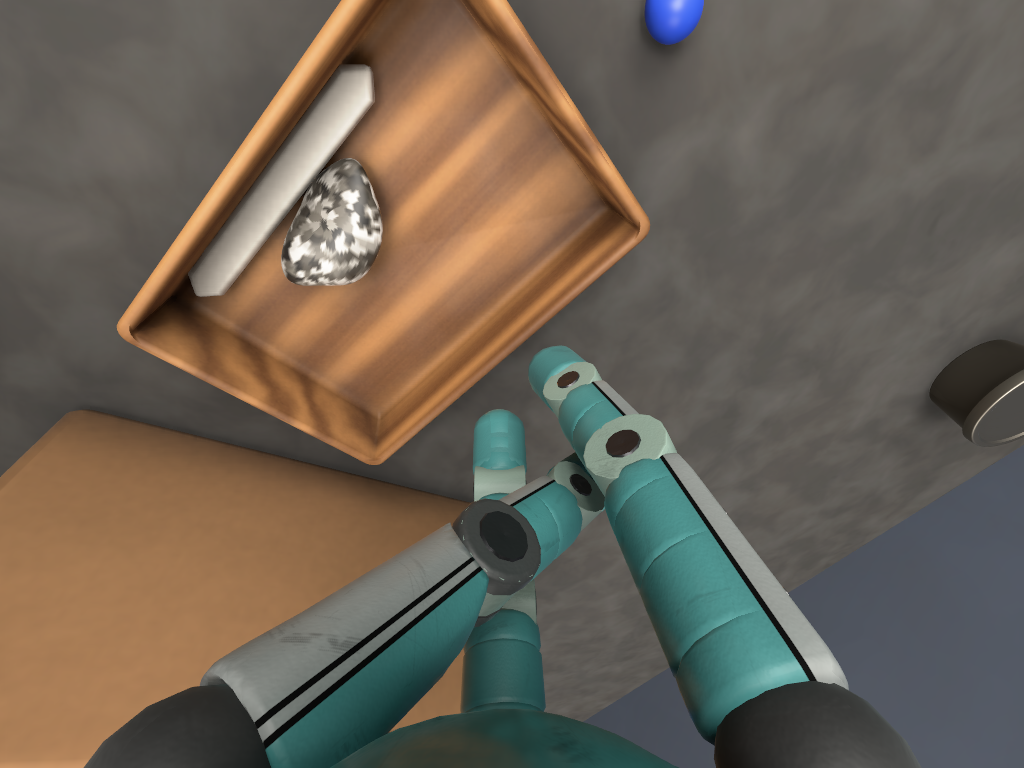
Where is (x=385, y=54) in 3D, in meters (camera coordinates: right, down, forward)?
(-0.056, -0.146, 0.186)

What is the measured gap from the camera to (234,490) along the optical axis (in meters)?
0.277

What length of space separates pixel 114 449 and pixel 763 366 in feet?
1.520

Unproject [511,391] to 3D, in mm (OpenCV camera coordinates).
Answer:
(0, 6, 319)

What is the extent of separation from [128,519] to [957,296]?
59.8 cm

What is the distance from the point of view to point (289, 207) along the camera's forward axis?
20.8cm

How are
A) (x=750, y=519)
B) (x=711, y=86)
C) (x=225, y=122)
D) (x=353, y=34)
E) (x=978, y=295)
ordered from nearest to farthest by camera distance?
(x=353, y=34), (x=225, y=122), (x=711, y=86), (x=978, y=295), (x=750, y=519)

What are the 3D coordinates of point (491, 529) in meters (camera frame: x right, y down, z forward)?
(-0.004, 0.027, 0.079)

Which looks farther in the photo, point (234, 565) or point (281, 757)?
point (234, 565)

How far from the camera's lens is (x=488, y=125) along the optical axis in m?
0.208

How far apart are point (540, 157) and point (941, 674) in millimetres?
1064

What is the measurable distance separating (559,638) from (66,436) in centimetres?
59.0

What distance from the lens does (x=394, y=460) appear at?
0.342m

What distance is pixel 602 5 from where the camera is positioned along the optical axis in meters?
0.193

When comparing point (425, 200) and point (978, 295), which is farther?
point (978, 295)

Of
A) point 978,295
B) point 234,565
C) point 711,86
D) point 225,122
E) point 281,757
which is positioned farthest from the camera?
point 978,295

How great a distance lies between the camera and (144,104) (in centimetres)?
18.7

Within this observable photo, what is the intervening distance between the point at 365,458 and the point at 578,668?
625 mm

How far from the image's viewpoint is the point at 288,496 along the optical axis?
29.4cm

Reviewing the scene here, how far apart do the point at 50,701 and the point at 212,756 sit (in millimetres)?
228

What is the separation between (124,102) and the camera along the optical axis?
186 mm

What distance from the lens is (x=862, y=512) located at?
52.7 centimetres

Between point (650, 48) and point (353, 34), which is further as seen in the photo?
point (650, 48)
